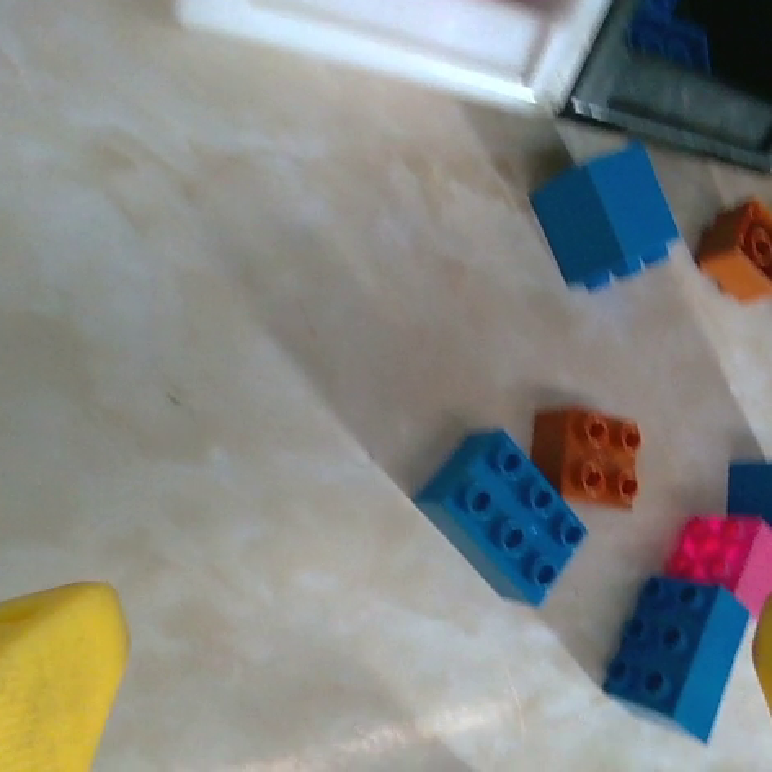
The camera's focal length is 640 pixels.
Input: If you stood behind the camera looking the way it points, which hand would be on the side of the orange brick at pixel [588, 456]: right or left?
Output: Right
Input: Which way could the orange brick at pixel [588, 456] slide in the image and risk hitting the loose pink brick at pixel [727, 552], left or right?
Output: Right
Input: From the viewpoint of someone standing in front of the camera but facing toward the lens, on which side, left or right, does the blue brick at pixel [501, 514] sit relative to the loose pink brick at pixel [727, 552]?
Output: Right
